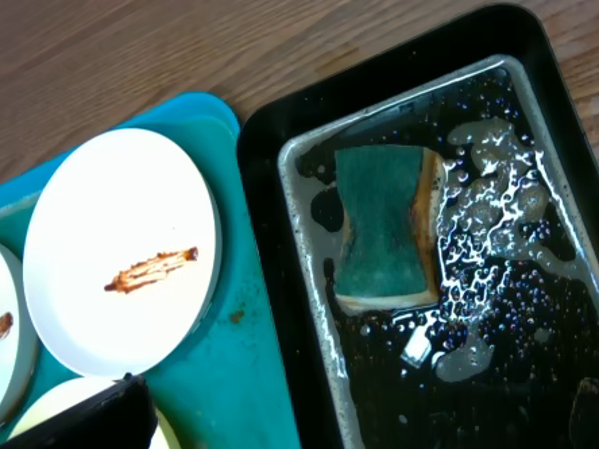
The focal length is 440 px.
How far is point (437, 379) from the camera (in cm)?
25.4
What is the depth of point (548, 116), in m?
0.25
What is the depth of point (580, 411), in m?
0.09
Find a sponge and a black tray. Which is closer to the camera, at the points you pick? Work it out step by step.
Sponge: at (387, 228), depth: about 24.5 cm
Black tray: at (271, 135), depth: about 28.7 cm
Depths: 24.5 < 28.7
Closer: sponge
